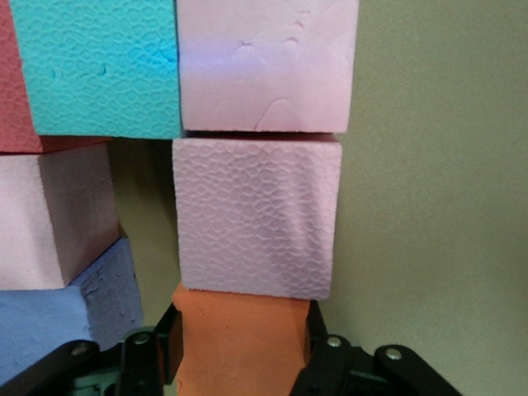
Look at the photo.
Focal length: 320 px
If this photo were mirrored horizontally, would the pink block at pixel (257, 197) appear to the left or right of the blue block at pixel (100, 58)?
left
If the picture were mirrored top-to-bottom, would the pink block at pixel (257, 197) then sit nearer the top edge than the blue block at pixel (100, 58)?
yes
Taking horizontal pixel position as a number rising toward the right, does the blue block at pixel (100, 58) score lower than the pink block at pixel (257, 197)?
yes
